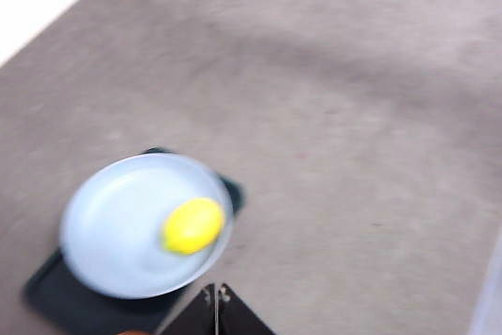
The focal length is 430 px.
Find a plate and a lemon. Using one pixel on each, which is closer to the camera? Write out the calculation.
Plate: at (114, 226), depth ≈ 54.7 cm
Lemon: at (192, 225), depth ≈ 48.3 cm
Depths: 48.3 < 54.7
Closer: lemon
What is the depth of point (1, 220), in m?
0.57
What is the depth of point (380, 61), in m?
0.66
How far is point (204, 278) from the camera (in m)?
0.50
